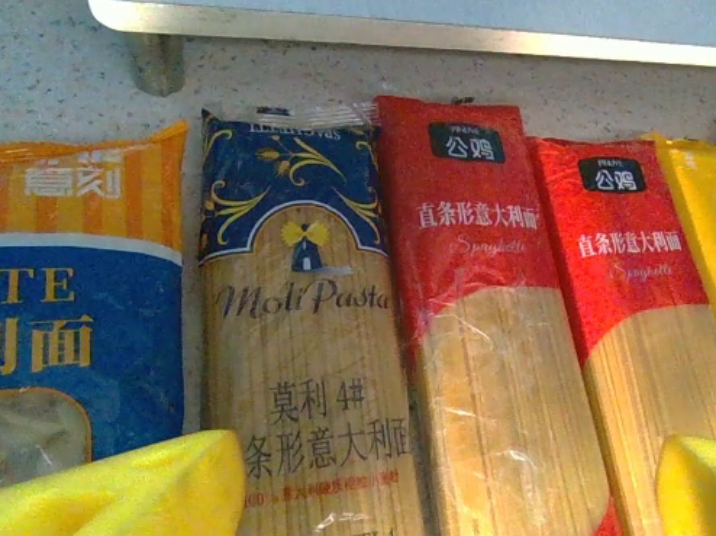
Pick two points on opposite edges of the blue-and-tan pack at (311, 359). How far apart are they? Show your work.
Physical size: about 7.3 cm
Endpoints: (205, 370), (398, 351)
Size in the image = sqrt((398 - 205)^2 + (370 - 351)^2) = 194 px
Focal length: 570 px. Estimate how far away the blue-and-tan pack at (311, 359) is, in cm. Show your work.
Distance = focal length * physical size / size in the image = 570 * 7.3 / 194 = 21.4 cm
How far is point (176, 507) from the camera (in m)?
0.073
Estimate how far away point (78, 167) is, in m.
0.190
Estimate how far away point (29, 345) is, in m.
0.161
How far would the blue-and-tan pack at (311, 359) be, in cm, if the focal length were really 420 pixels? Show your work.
Distance = focal length * physical size / size in the image = 420 * 7.3 / 194 = 15.8 cm
